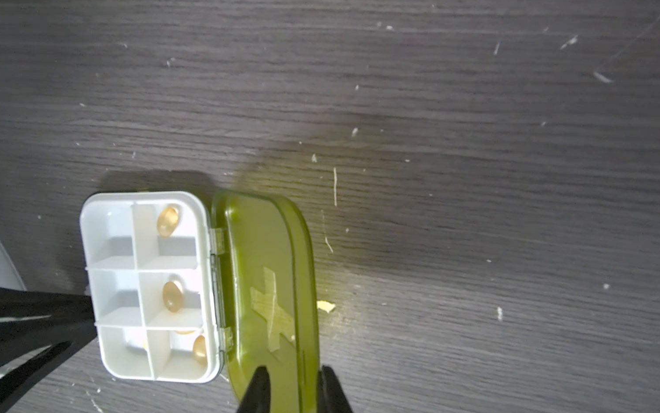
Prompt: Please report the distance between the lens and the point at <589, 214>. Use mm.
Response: Roughly 131 millimetres from the viewpoint.

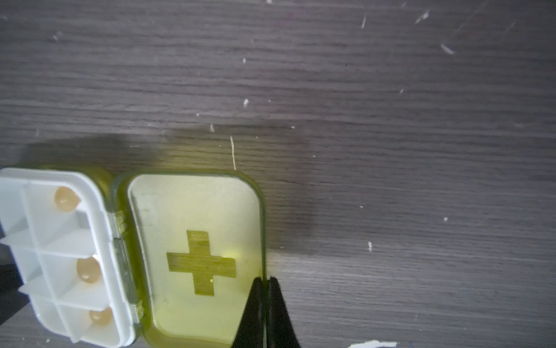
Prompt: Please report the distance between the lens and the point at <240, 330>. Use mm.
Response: Roughly 63 millimetres from the viewpoint.

